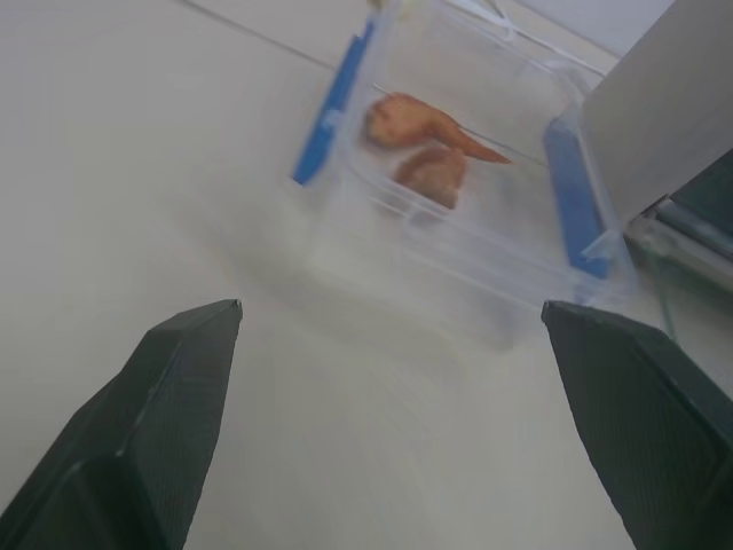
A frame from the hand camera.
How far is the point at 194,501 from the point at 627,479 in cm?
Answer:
7.0 centimetres.
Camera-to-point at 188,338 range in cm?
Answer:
7.3 centimetres.
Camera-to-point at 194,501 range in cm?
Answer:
7.4 centimetres.
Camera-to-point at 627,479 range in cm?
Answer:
7.2 centimetres.
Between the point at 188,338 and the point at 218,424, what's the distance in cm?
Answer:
2.3 centimetres.
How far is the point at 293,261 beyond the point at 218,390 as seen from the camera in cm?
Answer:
9.7 centimetres.
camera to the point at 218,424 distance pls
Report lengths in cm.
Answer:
8.7 centimetres.
